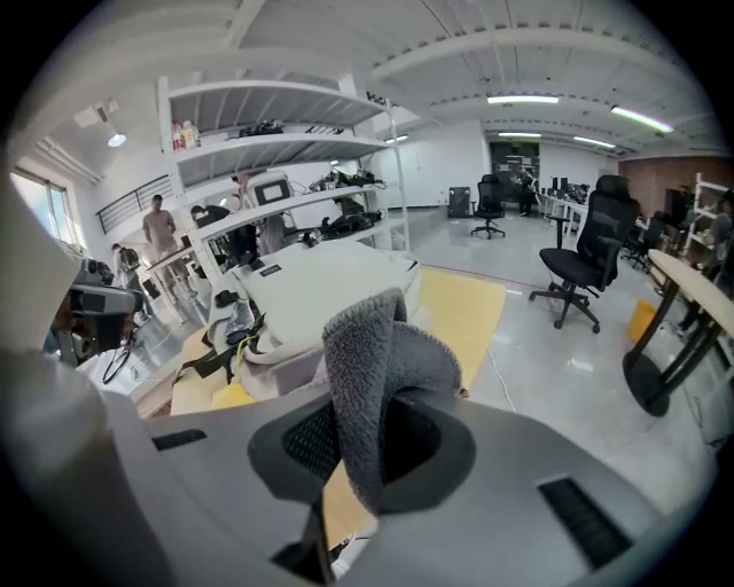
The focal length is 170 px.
The z-distance from the camera to the backpack @ (321, 282) is 0.3 m.
By my estimate, the spot at (423, 252) is 2.5 m from the camera.
In camera coordinates, the spot at (235, 247) has a depth of 2.4 m.
Seen from the camera, the spot at (481, 248) lies at a depth of 2.4 m.
The Euclidean distance from the spot at (270, 148) to the backpack @ (321, 282) measures 1.3 m.
